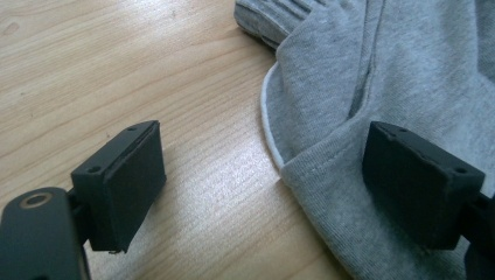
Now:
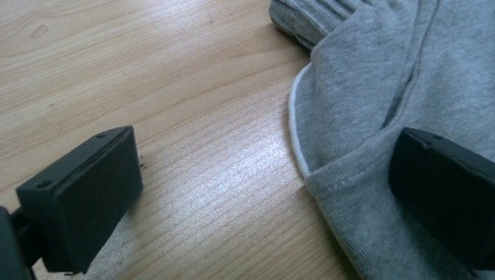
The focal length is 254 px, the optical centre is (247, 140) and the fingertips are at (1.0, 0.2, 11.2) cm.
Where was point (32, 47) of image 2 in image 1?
[3, 43]
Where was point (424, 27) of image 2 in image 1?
[374, 23]
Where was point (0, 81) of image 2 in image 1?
out of view
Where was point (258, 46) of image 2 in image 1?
[217, 33]
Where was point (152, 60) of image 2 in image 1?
[118, 50]
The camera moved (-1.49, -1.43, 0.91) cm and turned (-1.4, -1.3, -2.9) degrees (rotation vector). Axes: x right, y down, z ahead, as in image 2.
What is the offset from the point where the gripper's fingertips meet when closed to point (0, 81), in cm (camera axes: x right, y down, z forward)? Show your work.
Match in image 1: out of view, so can't triangulate
Depth ≈ 13.0 cm
Right of the camera = (x - centre x) * depth / focal length = (0 - 247) * 13.0 / 254 = -12.6 cm
Down from the camera = (y - centre y) * depth / focal length = (81 - 140) * 13.0 / 254 = -3.0 cm
Offset = (right, down, depth) - fingertips = (-12.6, -3.0, 13.0) - (1.0, 0.2, 11.2) = (-13.6, -3.2, 1.8) cm
Between the fingers? no
